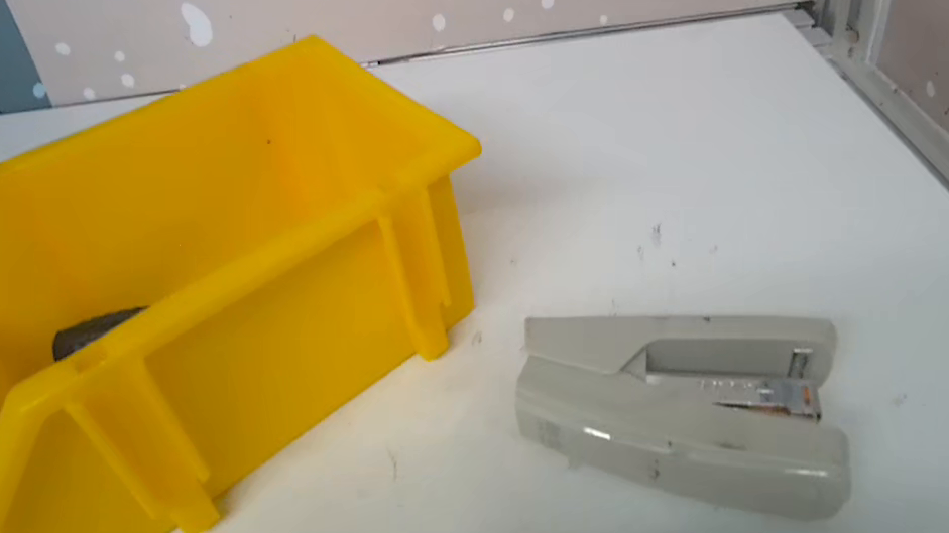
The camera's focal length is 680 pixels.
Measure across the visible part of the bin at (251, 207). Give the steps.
Real size ≈ 13.3 cm
Edge pixels: (91, 128), (247, 474)
Apparent size = sqrt((247 - 91)^2 + (474 - 128)^2) = 380 px
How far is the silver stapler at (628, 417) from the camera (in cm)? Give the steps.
Real size ≈ 9.2 cm
Edge pixels: (517, 417), (820, 417)
Apparent size = 820 - 517 = 303 px
Depth = focal length * real size / apparent size = 680 * 9.2 / 303 = 20.6 cm
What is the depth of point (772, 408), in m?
0.207
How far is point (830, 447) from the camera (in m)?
0.190
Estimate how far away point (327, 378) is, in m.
0.232
